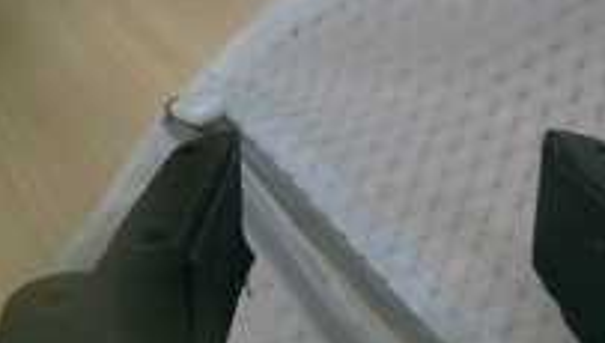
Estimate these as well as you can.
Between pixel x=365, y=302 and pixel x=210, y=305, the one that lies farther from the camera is pixel x=365, y=302.
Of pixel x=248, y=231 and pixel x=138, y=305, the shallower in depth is pixel x=138, y=305.
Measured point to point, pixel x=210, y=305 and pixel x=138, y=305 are 11mm apart.
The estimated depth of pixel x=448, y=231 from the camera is 145mm.
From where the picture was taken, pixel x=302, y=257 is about 159mm away.
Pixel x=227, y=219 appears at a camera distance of 95mm.
